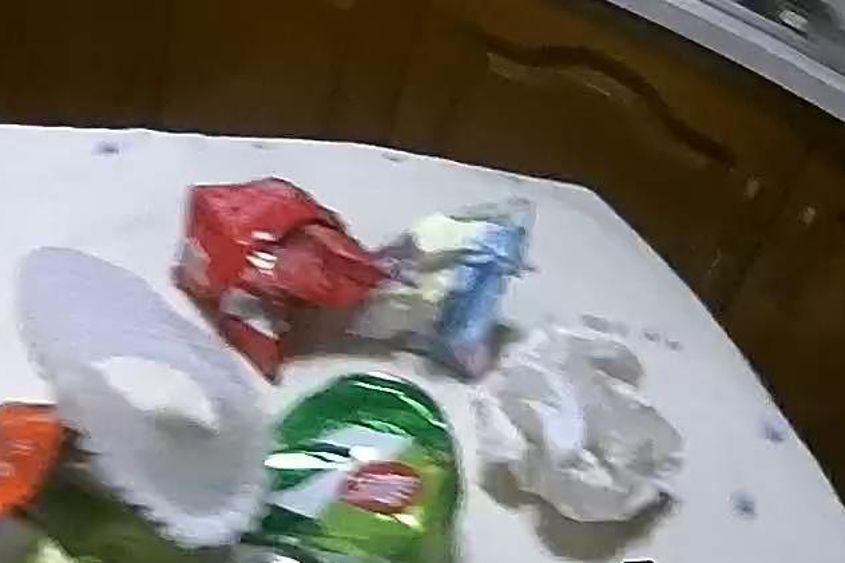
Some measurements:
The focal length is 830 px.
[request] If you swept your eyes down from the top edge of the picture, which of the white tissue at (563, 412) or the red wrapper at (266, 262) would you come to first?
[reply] the red wrapper
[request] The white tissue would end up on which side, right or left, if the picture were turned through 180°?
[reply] left
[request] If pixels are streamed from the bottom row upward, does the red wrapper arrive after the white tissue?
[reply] yes
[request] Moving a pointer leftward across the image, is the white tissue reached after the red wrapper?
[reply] no
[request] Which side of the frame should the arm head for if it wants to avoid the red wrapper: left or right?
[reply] right
